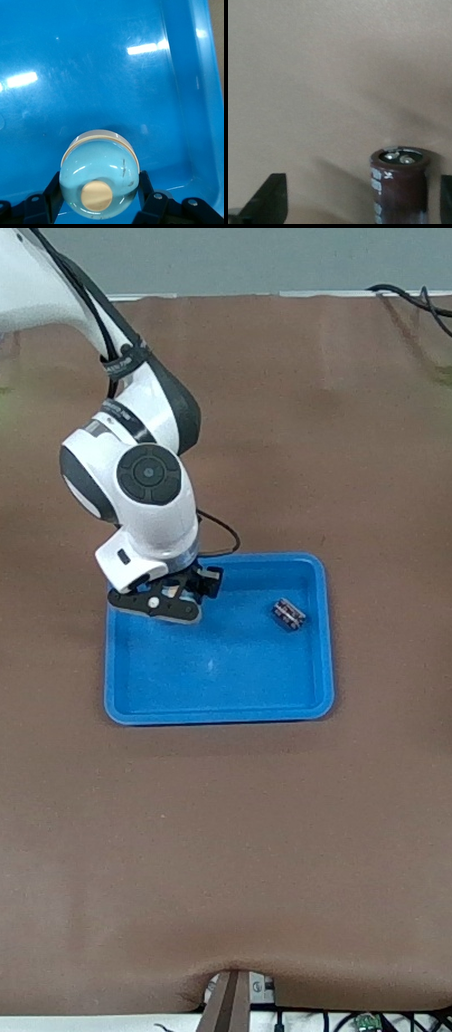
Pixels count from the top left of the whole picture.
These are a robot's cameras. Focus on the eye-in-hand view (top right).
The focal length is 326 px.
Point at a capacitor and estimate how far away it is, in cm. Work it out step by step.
Pixel: (400, 206)
Opposite edges: (374, 209), (427, 209)
Span in the image = 427 - 374 = 53 px
Actual span ≈ 2.5 cm
Depth = focal length * actual span / span in the image = 326 * 2.5 / 53 = 15.4 cm
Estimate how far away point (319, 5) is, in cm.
17.0
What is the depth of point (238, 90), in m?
0.186
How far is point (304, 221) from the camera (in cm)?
18.7
